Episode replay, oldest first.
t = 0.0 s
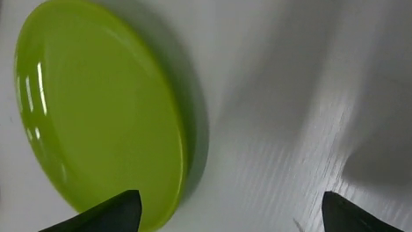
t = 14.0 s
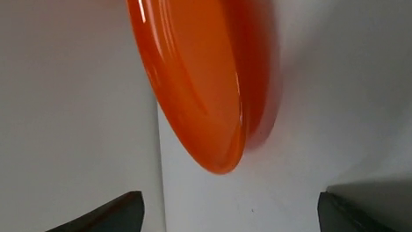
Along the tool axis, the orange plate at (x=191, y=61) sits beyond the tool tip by 0.10 m.
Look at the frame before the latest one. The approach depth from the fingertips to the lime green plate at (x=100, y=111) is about 0.08 m.
